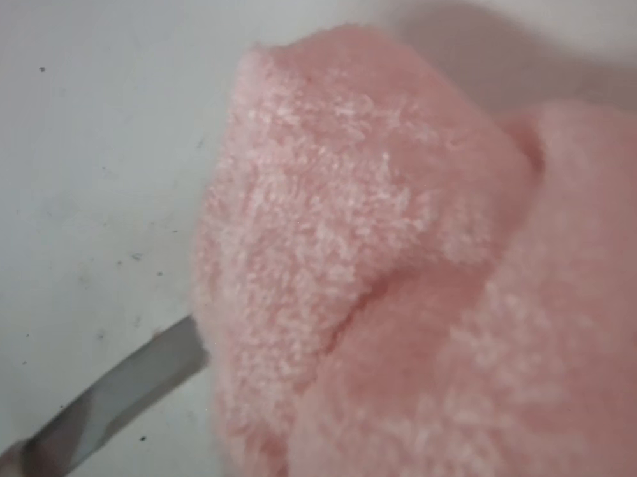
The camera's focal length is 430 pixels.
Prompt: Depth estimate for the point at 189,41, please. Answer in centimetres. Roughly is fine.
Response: 20 cm

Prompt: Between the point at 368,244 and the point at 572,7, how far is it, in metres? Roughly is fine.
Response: 0.11 m

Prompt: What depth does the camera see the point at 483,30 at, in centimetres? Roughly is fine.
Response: 13 cm

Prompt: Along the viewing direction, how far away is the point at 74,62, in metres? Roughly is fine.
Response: 0.24 m

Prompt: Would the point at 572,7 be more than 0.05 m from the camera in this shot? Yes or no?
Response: yes

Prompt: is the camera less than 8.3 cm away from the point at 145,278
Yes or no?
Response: no

